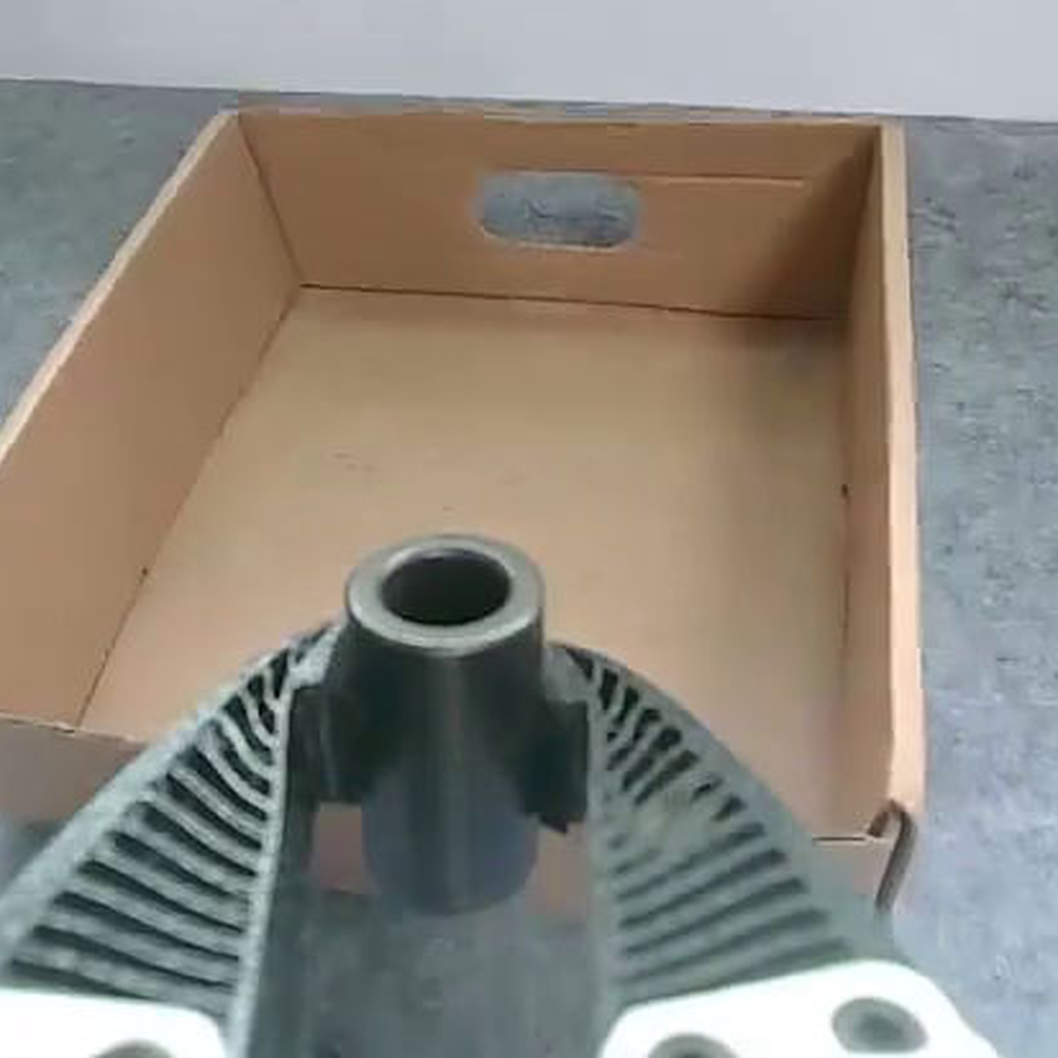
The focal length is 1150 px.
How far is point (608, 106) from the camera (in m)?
0.452
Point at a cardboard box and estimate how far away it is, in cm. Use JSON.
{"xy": [313, 372], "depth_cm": 34.4}
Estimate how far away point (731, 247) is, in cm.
33.2
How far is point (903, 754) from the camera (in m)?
0.179
